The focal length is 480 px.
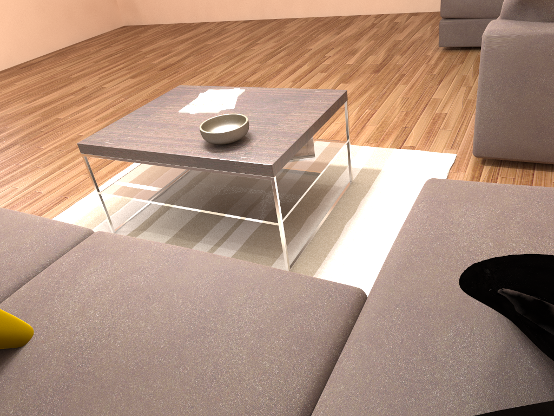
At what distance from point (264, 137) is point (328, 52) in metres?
3.49

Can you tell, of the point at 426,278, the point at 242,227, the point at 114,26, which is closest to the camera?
the point at 426,278

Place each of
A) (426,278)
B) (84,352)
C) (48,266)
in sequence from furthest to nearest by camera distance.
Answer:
(48,266), (426,278), (84,352)

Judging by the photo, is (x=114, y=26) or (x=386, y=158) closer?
(x=386, y=158)

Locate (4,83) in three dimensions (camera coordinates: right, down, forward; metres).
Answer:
(-3.50, -1.59, 6.15)

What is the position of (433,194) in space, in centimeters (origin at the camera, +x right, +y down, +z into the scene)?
(52, -5, 159)

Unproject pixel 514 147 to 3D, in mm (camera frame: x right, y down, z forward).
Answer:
(1286, -326, 2595)

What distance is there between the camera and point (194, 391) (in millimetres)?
1017

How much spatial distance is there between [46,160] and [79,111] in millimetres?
1130

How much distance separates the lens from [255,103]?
252 cm

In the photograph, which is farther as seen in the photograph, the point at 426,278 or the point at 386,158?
the point at 386,158

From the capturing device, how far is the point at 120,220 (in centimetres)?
279

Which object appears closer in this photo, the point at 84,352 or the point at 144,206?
the point at 84,352

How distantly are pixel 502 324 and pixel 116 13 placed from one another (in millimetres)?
8994

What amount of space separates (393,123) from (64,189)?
2.34 metres

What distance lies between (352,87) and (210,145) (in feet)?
7.91

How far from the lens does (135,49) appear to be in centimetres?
682

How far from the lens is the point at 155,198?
2402 mm

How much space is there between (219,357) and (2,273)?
2.82ft

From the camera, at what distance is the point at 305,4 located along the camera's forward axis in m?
6.97

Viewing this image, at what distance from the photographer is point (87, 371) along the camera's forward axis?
42.9 inches

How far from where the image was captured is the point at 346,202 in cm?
261

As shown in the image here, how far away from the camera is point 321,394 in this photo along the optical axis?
1.02 meters
